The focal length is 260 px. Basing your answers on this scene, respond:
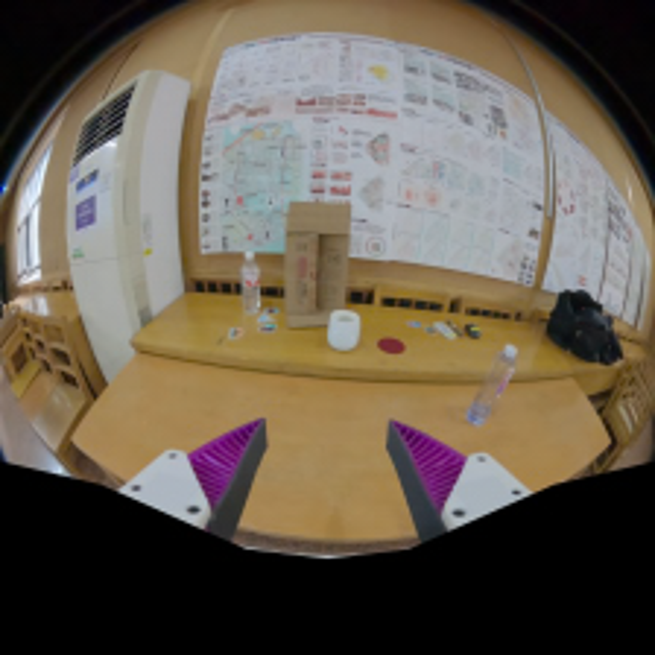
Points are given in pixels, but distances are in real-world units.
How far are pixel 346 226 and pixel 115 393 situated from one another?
923mm

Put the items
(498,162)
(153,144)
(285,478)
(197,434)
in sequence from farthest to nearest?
(498,162) > (153,144) > (197,434) > (285,478)

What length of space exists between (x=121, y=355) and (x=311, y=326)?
30.25 inches

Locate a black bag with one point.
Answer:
(586,328)

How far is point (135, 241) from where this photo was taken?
2.187 feet

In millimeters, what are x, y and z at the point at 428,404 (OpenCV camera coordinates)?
(272, 212, 634)

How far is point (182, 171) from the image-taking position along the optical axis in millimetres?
840

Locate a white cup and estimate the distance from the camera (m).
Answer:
(343, 331), 0.713 m

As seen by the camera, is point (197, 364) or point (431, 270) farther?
point (431, 270)

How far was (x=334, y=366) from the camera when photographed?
694mm

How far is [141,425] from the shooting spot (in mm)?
472

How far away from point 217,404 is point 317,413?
0.253 meters

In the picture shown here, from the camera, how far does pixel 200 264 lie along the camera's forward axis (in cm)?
108.5

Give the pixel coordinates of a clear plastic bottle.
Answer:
(250,288)

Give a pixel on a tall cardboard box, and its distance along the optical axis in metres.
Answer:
(317, 258), 0.894 metres

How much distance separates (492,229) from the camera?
3.006 feet

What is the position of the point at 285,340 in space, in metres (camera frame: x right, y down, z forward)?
(-0.132, 0.043, 0.783)

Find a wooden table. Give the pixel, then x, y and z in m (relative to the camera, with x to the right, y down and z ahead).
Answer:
[323,410], at (-0.012, 0.206, 0.604)

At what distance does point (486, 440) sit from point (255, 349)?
2.272 feet

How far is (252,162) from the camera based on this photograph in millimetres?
858

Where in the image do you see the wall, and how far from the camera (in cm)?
[381,133], 77.8 cm

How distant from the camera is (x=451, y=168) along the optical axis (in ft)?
2.678

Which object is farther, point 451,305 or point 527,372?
point 451,305
